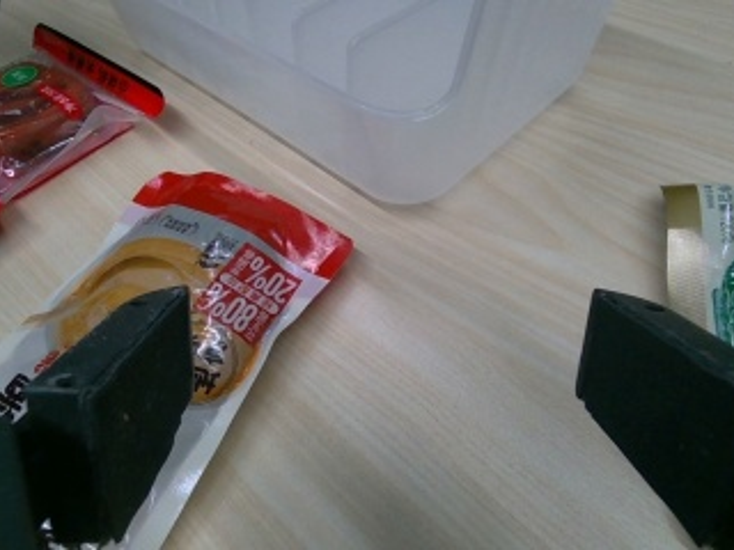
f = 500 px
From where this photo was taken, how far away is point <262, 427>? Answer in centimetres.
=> roughly 14.7 centimetres
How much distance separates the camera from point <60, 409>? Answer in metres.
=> roughly 0.058 metres
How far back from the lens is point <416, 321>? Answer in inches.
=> roughly 6.6 inches
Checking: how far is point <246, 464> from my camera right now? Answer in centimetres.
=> roughly 14.1 centimetres
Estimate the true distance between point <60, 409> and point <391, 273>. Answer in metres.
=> roughly 0.130 metres
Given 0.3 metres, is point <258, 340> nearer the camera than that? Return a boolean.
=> true
